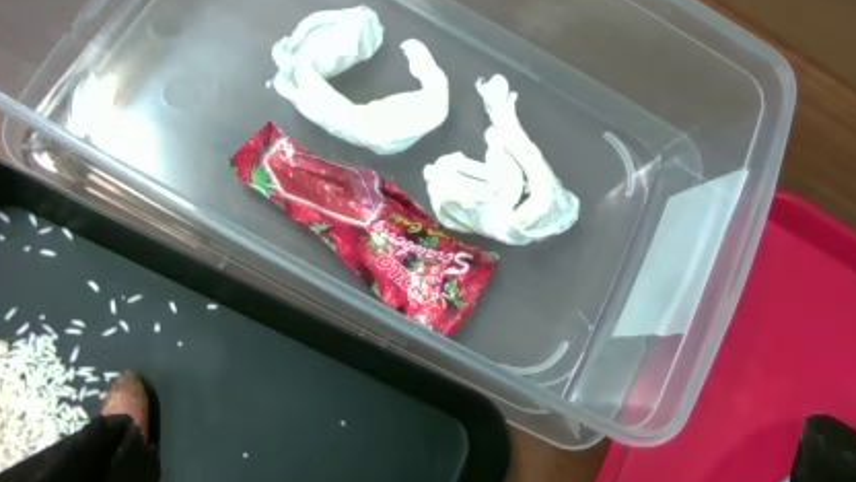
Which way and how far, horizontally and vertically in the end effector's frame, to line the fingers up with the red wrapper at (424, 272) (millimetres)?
left: 23; down: 95
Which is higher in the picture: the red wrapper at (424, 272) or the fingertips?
the red wrapper at (424, 272)
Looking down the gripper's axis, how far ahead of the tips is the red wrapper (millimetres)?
206
